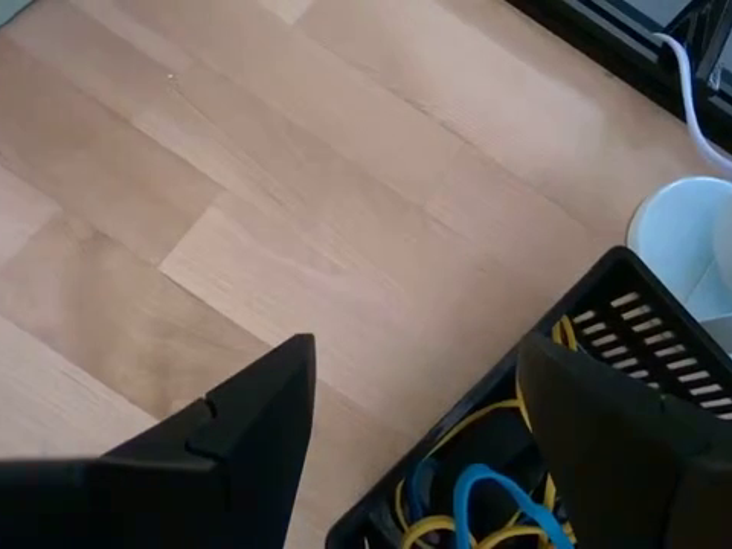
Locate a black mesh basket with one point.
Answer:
(624, 359)

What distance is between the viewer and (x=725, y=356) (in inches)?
7.36

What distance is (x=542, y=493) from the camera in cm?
18.2

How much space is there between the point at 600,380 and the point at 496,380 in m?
0.087

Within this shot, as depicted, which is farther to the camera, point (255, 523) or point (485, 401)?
point (485, 401)

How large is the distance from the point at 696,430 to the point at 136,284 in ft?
0.659

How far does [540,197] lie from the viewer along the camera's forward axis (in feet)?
0.837

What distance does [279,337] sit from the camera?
0.697ft

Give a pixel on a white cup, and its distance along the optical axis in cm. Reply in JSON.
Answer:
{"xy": [723, 261], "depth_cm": 22.0}

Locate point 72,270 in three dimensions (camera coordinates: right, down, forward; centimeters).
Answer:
(-12.0, -0.2, 20.5)

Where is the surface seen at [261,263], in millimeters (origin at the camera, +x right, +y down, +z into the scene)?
(-46, -5, 220)

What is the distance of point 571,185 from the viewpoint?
260mm

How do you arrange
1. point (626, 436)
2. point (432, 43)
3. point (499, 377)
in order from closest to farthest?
point (626, 436)
point (499, 377)
point (432, 43)

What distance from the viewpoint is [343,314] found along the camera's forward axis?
220 millimetres

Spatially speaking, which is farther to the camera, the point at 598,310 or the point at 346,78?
the point at 346,78

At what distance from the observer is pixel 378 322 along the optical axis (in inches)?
8.73

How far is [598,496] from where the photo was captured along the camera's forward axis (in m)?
0.076

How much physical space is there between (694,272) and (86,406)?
0.929 ft

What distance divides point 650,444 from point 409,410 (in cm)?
15.5
